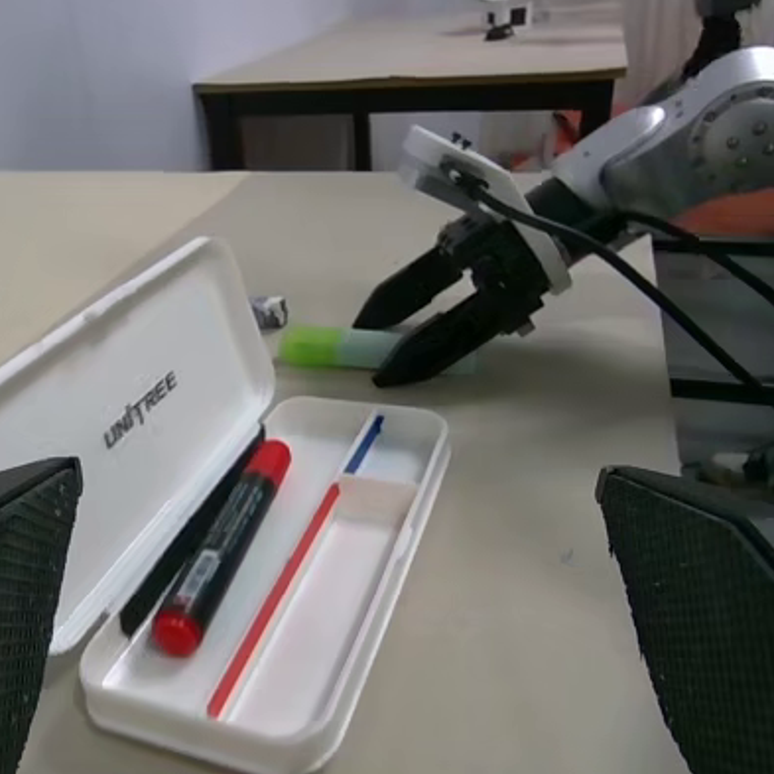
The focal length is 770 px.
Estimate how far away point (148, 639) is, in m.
0.269
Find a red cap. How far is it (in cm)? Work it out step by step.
Position in the image: (178, 635)
Opposite edges: (155, 624), (197, 645)
Apparent span = sqrt((197 - 155)**2 + (645 - 624)**2) = 47 px
Real span ~ 1.6 cm
Depth = focal length * real span / apparent span = 770 * 1.6 / 47 = 26.2 cm
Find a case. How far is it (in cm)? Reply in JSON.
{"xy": [152, 387], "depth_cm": 30.3}
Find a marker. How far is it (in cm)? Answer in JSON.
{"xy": [195, 595], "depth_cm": 26.8}
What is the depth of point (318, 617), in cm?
27.1
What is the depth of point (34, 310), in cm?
55.4
